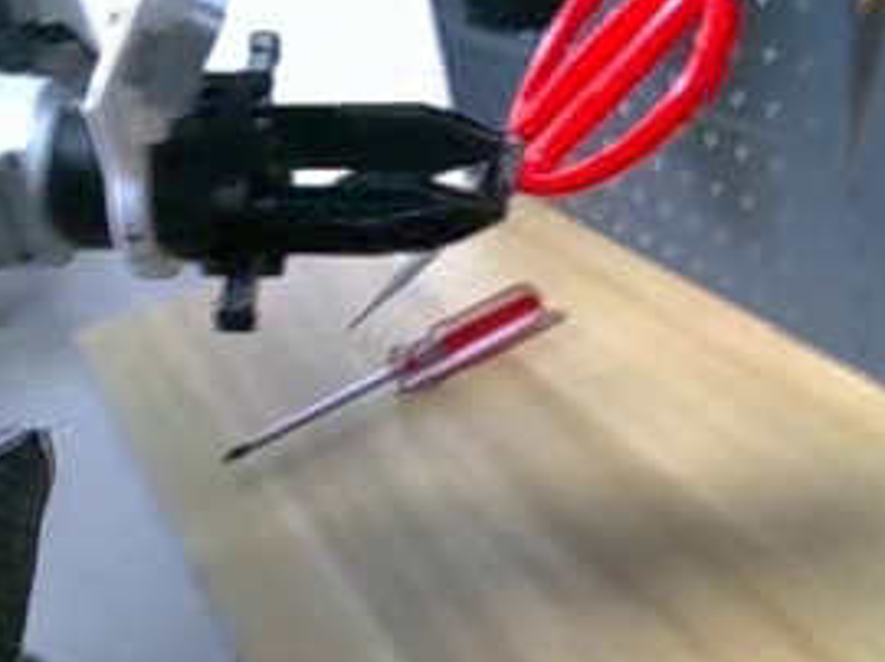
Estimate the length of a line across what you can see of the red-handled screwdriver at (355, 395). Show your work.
Physical size ≈ 17.9 cm
Edge pixels: (227, 459), (544, 301)
Apparent size = √((544 − 227)² + (459 − 301)²) = 354 px
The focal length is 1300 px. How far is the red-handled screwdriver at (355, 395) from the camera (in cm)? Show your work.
Distance = focal length × physical size ÷ apparent size = 1300 × 17.9 ÷ 354 = 65.7 cm
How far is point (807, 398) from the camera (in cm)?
55.0
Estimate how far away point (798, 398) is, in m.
0.551
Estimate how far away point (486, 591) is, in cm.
49.0
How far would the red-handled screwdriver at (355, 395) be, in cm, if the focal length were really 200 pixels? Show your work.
Distance = focal length × physical size ÷ apparent size = 200 × 17.9 ÷ 354 = 10.1 cm
